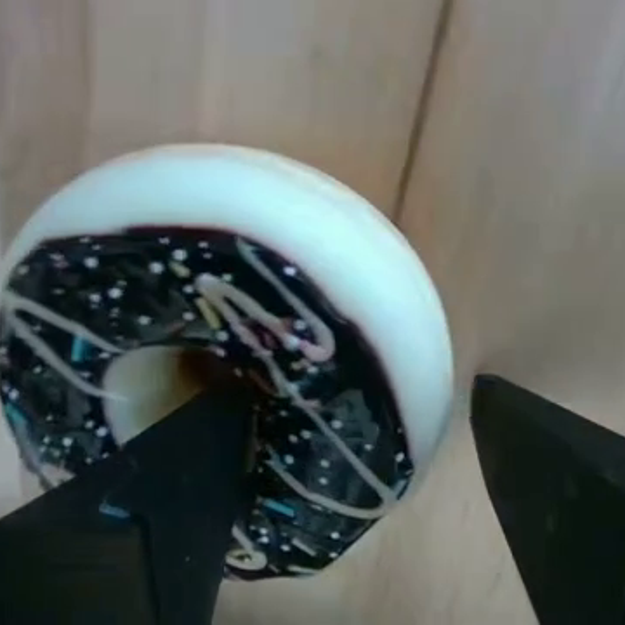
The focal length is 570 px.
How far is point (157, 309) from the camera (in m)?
0.091
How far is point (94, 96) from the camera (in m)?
0.107
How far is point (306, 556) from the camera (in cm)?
10.4
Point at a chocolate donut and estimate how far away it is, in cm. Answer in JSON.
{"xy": [216, 348], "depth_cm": 9.1}
